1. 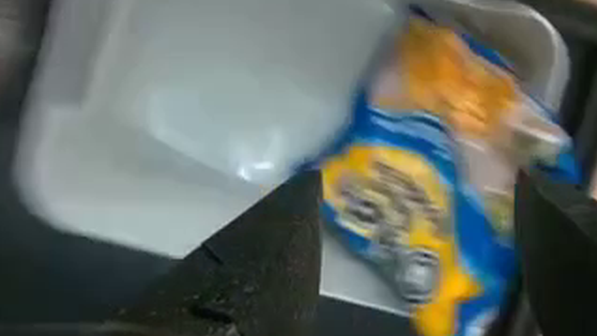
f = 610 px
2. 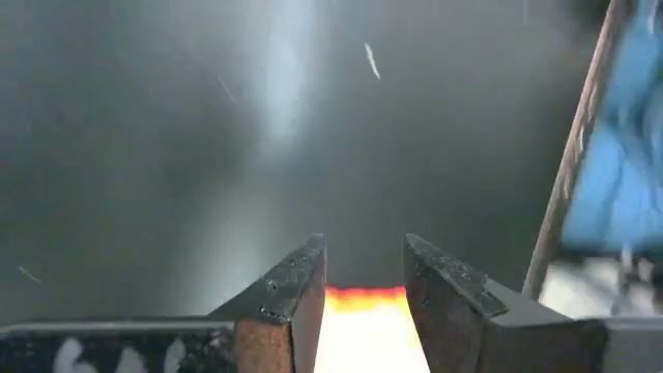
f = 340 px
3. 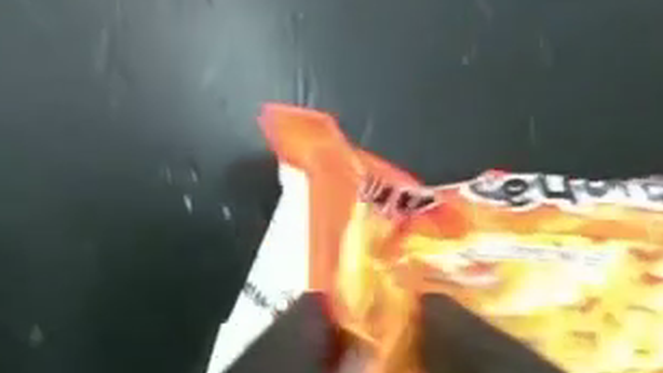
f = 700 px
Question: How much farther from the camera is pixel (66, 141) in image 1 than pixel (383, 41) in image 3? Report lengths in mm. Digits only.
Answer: 136

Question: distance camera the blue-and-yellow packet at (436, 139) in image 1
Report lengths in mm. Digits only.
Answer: 268

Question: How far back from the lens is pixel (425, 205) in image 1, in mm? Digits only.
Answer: 266

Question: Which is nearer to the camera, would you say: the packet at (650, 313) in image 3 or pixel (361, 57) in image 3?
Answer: packet at (650, 313) in image 3

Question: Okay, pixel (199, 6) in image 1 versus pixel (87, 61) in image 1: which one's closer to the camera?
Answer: pixel (87, 61) in image 1

